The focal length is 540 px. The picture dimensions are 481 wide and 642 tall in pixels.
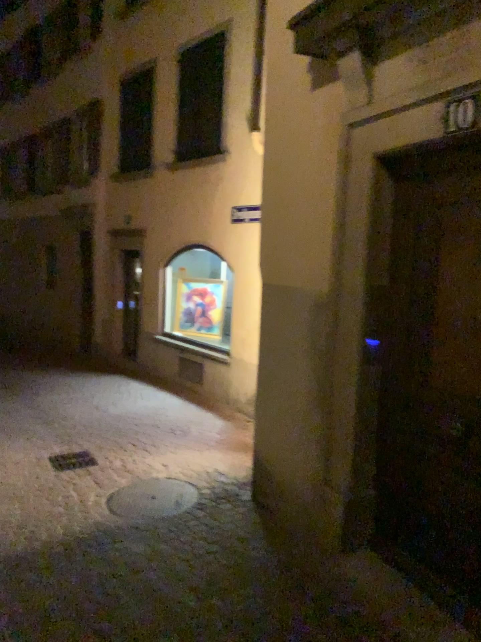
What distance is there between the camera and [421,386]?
2.94 m

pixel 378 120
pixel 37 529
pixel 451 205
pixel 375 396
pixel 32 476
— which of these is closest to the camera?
pixel 451 205

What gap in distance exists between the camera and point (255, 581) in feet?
9.87

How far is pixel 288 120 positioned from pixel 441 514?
2683 millimetres

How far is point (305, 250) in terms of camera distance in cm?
369

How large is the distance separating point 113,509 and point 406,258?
2.75 m

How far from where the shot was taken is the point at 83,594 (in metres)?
2.88

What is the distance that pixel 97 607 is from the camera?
9.09 ft

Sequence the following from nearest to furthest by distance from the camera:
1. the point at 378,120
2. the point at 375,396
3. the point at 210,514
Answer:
the point at 378,120
the point at 375,396
the point at 210,514

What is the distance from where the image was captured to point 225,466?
489 cm

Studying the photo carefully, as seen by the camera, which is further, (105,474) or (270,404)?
(105,474)

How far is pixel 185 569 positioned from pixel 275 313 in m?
1.75

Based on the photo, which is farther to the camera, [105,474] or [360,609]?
[105,474]

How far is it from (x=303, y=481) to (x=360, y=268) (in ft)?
4.98

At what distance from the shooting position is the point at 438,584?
111 inches

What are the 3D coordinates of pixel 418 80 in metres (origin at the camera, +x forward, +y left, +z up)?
(2.64, -0.88, 1.14)

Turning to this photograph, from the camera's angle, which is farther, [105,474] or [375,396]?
[105,474]

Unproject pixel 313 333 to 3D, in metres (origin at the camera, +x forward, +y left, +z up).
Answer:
(3.45, -0.47, -0.13)

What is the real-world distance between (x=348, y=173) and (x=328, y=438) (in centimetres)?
161

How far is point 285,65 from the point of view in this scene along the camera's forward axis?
12.5ft

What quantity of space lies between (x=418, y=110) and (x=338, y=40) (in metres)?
0.74

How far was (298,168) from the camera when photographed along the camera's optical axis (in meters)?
3.73

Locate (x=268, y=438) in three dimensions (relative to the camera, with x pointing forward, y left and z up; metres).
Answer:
(4.05, -0.21, -0.94)
